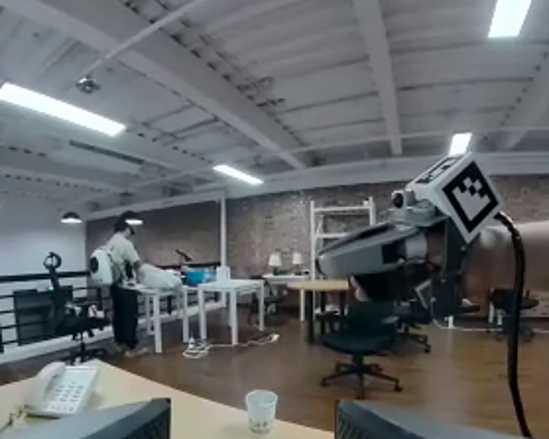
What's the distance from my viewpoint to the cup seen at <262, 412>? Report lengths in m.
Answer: 0.562m
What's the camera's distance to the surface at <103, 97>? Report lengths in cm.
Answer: 297.7cm
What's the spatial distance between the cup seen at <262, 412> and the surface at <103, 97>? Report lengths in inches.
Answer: 140.4in
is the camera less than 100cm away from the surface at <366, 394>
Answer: no
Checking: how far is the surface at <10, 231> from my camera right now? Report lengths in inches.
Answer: 170.8in
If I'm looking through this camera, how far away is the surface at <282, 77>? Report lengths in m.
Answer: 3.024m
